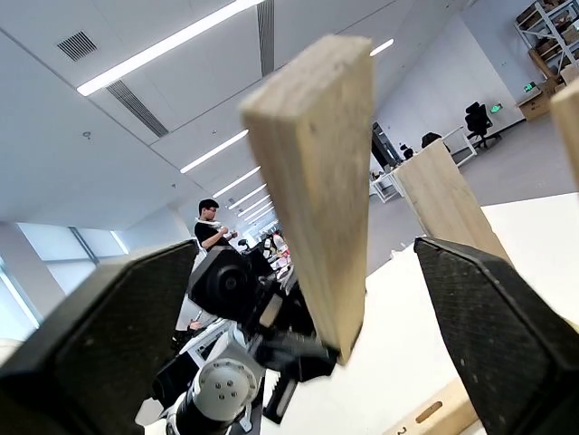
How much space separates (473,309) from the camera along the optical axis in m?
0.067

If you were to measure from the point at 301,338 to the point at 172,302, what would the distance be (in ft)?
0.393

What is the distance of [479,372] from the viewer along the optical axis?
0.068 meters

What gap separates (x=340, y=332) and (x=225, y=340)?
7.49 inches

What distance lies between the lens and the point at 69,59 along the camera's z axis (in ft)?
5.477

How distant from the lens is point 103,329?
0.199 feet

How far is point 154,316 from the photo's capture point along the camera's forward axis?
0.246 feet

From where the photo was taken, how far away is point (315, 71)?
0.232 feet

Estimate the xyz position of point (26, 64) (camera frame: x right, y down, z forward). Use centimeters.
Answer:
(-158.8, -96.1, 155.5)

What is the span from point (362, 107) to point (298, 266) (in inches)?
2.44

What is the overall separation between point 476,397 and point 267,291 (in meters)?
0.155

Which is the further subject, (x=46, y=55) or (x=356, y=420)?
(x=46, y=55)

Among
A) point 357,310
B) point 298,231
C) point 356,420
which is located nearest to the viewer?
point 298,231

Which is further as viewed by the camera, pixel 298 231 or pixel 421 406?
pixel 421 406

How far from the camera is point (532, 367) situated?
2.13 inches

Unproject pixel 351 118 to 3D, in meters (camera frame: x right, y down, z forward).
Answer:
(0.015, -0.034, 0.083)

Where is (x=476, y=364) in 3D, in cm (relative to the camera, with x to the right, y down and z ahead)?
(4.5, 3.4, 7.0)

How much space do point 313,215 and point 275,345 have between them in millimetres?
136

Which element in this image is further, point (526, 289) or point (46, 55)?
point (46, 55)

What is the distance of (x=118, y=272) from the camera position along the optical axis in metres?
0.065

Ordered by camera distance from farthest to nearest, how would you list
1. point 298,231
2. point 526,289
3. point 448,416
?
1. point 448,416
2. point 298,231
3. point 526,289

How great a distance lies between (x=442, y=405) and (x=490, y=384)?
251mm

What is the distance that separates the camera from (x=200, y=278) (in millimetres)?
197
